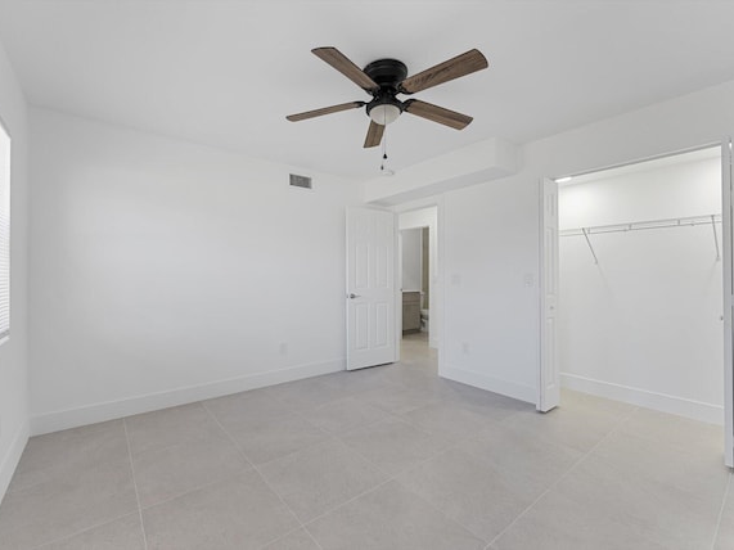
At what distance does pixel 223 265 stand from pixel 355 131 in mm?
1887

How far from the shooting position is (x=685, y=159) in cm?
326

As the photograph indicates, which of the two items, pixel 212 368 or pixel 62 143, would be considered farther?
pixel 212 368

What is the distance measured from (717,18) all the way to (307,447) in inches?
136

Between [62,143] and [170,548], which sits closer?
[170,548]

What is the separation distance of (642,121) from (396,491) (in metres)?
3.25

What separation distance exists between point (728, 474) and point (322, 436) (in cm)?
263

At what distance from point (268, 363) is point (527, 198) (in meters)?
3.24

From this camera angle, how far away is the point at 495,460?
2.35 meters

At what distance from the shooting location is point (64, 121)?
8.81ft

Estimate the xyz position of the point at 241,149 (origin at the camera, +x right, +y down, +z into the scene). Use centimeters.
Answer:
(-132, -130, 351)

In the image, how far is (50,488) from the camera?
191cm

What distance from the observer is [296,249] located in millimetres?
4088

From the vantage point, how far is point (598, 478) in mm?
2174

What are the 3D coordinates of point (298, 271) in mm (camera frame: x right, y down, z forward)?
(-833, -40, 4116)

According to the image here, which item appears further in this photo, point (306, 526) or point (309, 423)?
point (309, 423)

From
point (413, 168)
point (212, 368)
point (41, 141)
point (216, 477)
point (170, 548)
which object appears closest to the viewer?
point (170, 548)

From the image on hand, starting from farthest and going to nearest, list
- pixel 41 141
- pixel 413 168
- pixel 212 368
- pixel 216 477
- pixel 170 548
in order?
pixel 413 168 > pixel 212 368 > pixel 41 141 > pixel 216 477 > pixel 170 548

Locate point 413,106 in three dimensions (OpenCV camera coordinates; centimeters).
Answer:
(28, -105, 215)

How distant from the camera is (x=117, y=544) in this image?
1533mm

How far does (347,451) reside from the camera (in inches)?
95.4

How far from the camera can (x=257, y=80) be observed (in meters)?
2.29

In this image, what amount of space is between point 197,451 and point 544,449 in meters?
2.47
